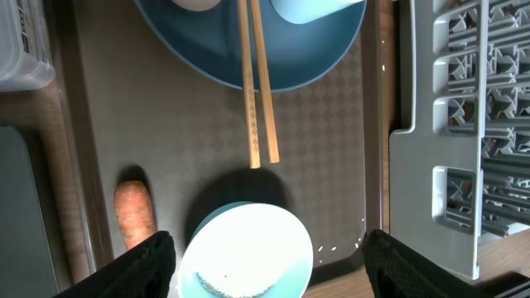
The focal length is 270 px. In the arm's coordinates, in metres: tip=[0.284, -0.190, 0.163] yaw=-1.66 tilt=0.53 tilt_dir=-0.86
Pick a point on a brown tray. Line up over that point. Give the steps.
Brown tray: pixel (155, 118)
Where the gripper would land: (198, 171)
Error right in the picture ≈ -0.036 m
Error up in the picture ≈ 0.048 m
Picture right, in the arm's axes = (cos(yaw), sin(yaw)) = (cos(-1.66), sin(-1.66)) = (-0.089, -0.996)
Picture up, in the arm's axes = (-sin(yaw), cos(yaw)) = (0.996, -0.089)
Move = error right × picture right + error up × picture up = -0.036 × (-0.089, -0.996) + 0.048 × (0.996, -0.089) = (0.051, 0.032) m
Goal = tip + move = (0.284, -0.190) + (0.051, 0.032) = (0.335, -0.158) m
Length of the move = √(0.051² + 0.032²) = 0.060 m
Lined up before moving (within 0.02 m)? 0.060 ≥ 0.02, so no
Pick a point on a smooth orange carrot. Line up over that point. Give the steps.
Smooth orange carrot: pixel (133, 206)
Where the gripper would land: (198, 171)
Error right in the picture ≈ -0.053 m
Error up in the picture ≈ -0.021 m
Picture right, in the arm's axes = (cos(yaw), sin(yaw)) = (cos(-1.66), sin(-1.66)) = (-0.089, -0.996)
Picture up, in the arm's axes = (-sin(yaw), cos(yaw)) = (0.996, -0.089)
Move = error right × picture right + error up × picture up = -0.053 × (-0.089, -0.996) + (-0.021) × (0.996, -0.089) = (-0.016, 0.055) m
Goal = tip + move = (0.284, -0.190) + (-0.016, 0.055) = (0.268, -0.135) m
Length of the move = √((-0.016)² + 0.055²) = 0.057 m
Lined up before moving (within 0.02 m)? 0.057 ≥ 0.02, so no
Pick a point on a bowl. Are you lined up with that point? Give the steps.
Bowl: pixel (227, 216)
Where the gripper would land: (198, 171)
Error right in the picture ≈ 0.018 m
Error up in the picture ≈ -0.034 m
Picture right, in the arm's axes = (cos(yaw), sin(yaw)) = (cos(-1.66), sin(-1.66)) = (-0.089, -0.996)
Picture up, in the arm's axes = (-sin(yaw), cos(yaw)) = (0.996, -0.089)
Move = error right × picture right + error up × picture up = 0.018 × (-0.089, -0.996) + (-0.034) × (0.996, -0.089) = (-0.035, -0.015) m
Goal = tip + move = (0.284, -0.190) + (-0.035, -0.015) = (0.249, -0.205) m
Length of the move = √((-0.035)² + (-0.015)²) = 0.038 m
Lined up (within 0.02 m)? 0.038 ≥ 0.02, so no
